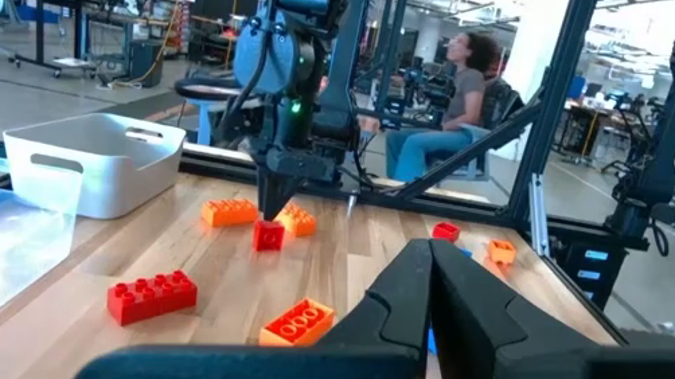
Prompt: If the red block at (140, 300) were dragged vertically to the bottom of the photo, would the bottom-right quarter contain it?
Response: no

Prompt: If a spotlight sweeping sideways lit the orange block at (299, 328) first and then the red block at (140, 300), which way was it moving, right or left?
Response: left

